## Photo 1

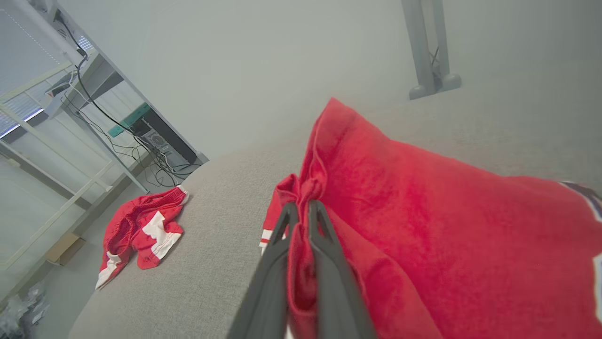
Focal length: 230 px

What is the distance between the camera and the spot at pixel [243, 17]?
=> 0.580 m.
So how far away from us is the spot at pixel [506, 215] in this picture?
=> 0.125 m.
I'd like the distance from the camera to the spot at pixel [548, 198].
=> 0.122 m.
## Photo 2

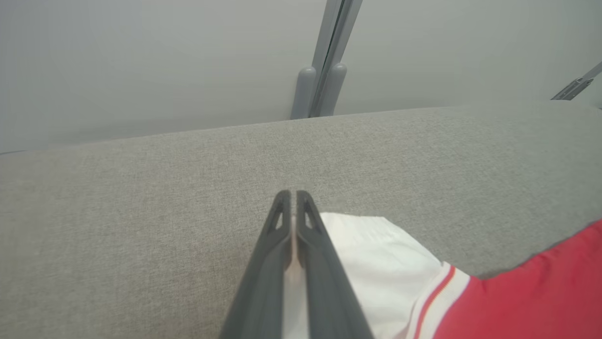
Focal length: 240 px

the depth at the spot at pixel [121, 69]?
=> 0.384 m.
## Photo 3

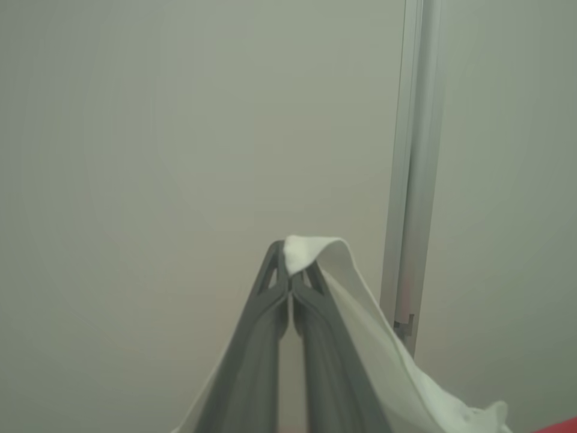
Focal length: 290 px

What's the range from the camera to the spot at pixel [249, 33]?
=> 0.341 m.
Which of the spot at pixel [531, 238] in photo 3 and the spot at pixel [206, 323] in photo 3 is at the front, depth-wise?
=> The spot at pixel [206, 323] in photo 3.
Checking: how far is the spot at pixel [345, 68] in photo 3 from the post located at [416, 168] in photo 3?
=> 0.168 m.
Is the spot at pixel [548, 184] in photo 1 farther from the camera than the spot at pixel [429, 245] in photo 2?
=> No.
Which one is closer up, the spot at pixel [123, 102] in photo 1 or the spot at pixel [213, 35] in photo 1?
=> The spot at pixel [213, 35] in photo 1.
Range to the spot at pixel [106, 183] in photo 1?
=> 1.950 m.
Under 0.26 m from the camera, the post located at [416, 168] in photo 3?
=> No.
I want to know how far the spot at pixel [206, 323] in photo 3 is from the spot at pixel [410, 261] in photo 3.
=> 0.292 m.
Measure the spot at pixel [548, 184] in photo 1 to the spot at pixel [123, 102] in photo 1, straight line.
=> 2.294 m.
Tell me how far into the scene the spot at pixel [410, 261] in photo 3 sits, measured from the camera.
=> 0.424 m.
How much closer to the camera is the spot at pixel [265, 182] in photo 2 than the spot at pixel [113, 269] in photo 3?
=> 0.121 m.
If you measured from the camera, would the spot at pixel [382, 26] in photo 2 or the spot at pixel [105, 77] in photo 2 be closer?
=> The spot at pixel [105, 77] in photo 2.
